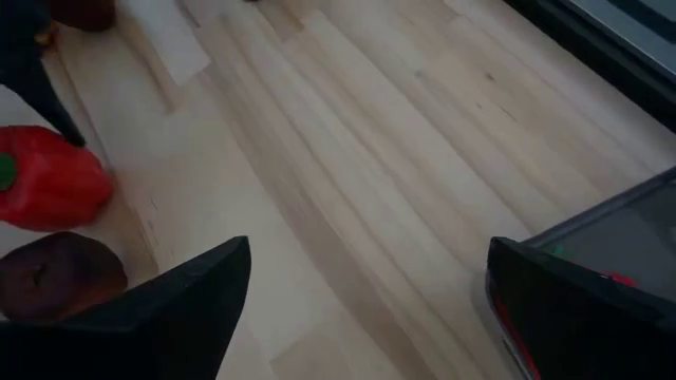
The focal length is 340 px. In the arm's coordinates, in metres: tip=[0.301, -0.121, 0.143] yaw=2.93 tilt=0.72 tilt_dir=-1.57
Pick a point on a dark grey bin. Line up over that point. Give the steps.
Dark grey bin: at (618, 259)
Going straight down, the gripper lands at: (394, 286)
Gap right in the image ≈ 0.152 m
Gap up in the image ≈ 0.016 m
Image right, in the arm's axes = (cos(yaw), sin(yaw)) = (cos(2.93), sin(2.93)) = (-0.978, 0.210)
Image up, in the arm's axes = (-sin(yaw), cos(yaw)) = (-0.210, -0.978)
Move = gap right · image right + gap up · image up = 0.152 · (-0.978, 0.210) + 0.016 · (-0.210, -0.978) = (-0.152, 0.016) m
New position = tip + move = (0.301, -0.121) + (-0.152, 0.016) = (0.149, -0.105) m
Length of the move = √((-0.152)² + 0.016²) = 0.153 m
Already lined up (within 0.02 m)? 0.153 ≥ 0.02, so no
